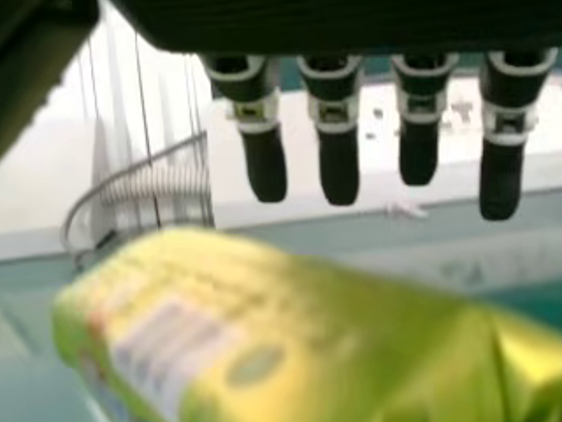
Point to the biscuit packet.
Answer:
(292, 421)

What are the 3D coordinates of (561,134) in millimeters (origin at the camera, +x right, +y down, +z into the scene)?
(221, -62, 492)

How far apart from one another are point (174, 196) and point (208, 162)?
0.147ft

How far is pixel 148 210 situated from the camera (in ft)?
1.831

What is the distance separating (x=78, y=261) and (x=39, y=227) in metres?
0.052

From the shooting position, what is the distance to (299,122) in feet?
1.690

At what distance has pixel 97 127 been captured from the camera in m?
0.535

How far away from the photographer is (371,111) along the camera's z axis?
0.515 metres

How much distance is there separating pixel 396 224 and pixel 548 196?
0.404ft

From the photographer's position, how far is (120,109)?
0.564 meters

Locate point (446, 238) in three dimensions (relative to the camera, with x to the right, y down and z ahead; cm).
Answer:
(10.6, 1.7, 41.6)

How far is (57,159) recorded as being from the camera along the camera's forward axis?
51.2cm

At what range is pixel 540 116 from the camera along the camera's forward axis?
50.2 centimetres

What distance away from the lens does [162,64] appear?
0.561 m
